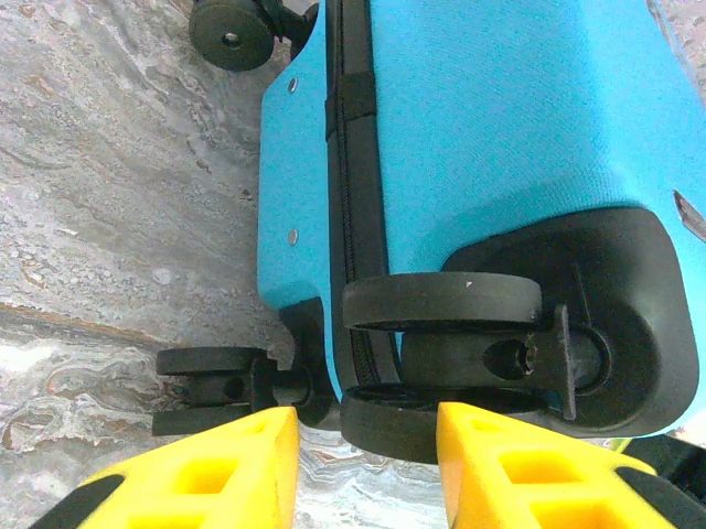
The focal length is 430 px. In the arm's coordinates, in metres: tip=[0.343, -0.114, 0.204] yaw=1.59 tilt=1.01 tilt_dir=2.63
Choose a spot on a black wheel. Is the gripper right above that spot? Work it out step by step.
Black wheel: pixel (392, 424)
Going straight down, the gripper lands at: (156, 430)
Offset right in the image ≈ 0.016 m
Offset up in the image ≈ 0.001 m
Image right, in the arm's axes = (cos(yaw), sin(yaw)) = (cos(1.59), sin(1.59)) = (-0.019, 1.000)
Image up, in the arm's axes = (-sin(yaw), cos(yaw)) = (-1.000, -0.019)
Move = offset right × image right + offset up × image up = 0.016 × (-0.019, 1.000) + 0.001 × (-1.000, -0.019) = (-0.001, 0.016) m
Target = tip + move = (0.343, -0.114) + (-0.001, 0.016) = (0.342, -0.098) m
Length of the move = √((-0.001)² + 0.016²) = 0.016 m
Lined up (within 0.02 m)? 0.016 < 0.02, so yes
